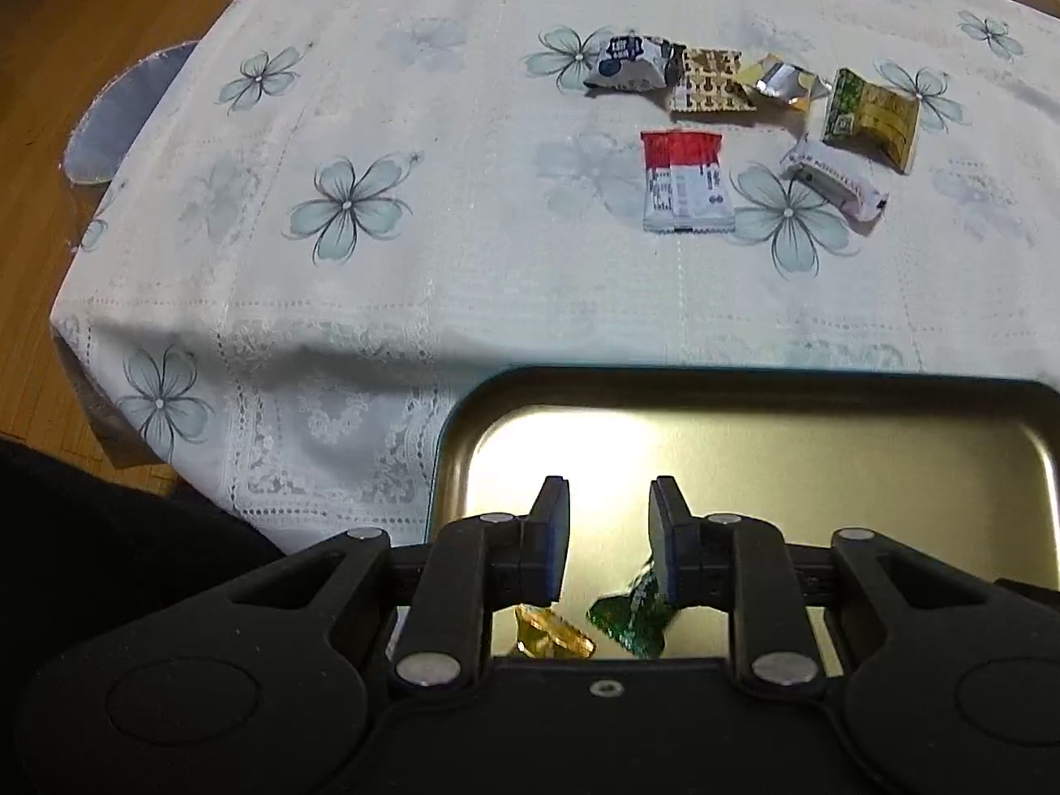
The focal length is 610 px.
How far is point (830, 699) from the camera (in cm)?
5.5
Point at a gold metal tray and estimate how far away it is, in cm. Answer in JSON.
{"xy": [888, 453], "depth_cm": 25.8}
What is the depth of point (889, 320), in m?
0.29
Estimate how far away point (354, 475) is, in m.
0.30
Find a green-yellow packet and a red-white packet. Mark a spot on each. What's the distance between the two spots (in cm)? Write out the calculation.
Green-yellow packet: at (872, 117), depth ≈ 32.4 cm
Red-white packet: at (684, 182), depth ≈ 31.5 cm
Offset across the image ≈ 12.9 cm
Depth offset = 32.4 − 31.5 = 0.9 cm
Straight-line distance = √(offset across the image² + depth offset²) = √(12.9² + 0.9²) = 12.9 cm
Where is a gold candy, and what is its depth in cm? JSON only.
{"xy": [551, 633], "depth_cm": 21.4}
